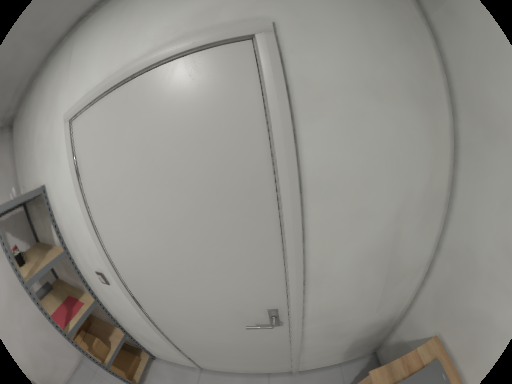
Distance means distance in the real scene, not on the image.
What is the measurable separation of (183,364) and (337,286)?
1633 millimetres

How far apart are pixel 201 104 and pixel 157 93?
14.9cm

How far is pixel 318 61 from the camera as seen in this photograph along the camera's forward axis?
35.3 centimetres

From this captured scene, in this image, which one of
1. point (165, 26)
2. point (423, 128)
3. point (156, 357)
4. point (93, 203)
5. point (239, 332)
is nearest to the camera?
point (165, 26)

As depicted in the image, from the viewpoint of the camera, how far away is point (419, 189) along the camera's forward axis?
1.422 ft

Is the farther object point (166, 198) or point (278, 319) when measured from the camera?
point (278, 319)

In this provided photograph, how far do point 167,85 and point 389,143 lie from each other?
2.141 feet

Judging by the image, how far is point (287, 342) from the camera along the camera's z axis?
2.315ft

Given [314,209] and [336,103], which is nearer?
[336,103]

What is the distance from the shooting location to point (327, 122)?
40.2cm

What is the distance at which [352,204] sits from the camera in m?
0.46

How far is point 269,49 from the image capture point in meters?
0.34

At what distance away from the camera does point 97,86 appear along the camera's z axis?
14.34 inches

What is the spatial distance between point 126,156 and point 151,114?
16.1cm

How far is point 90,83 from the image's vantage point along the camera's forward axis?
14.56 inches

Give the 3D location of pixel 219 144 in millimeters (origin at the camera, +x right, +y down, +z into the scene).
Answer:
(-93, -121, 434)

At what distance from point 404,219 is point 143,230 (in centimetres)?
92.1

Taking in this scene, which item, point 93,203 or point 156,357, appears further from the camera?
point 156,357

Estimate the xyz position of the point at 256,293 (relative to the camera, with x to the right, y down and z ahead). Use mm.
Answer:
(2, 373, 580)

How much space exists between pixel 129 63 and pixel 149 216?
507 mm

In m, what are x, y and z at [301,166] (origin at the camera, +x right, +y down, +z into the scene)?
(0.116, -0.065, 0.439)

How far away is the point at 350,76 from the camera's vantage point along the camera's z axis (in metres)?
0.36

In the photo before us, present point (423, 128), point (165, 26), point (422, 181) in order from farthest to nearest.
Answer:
point (422, 181) → point (423, 128) → point (165, 26)
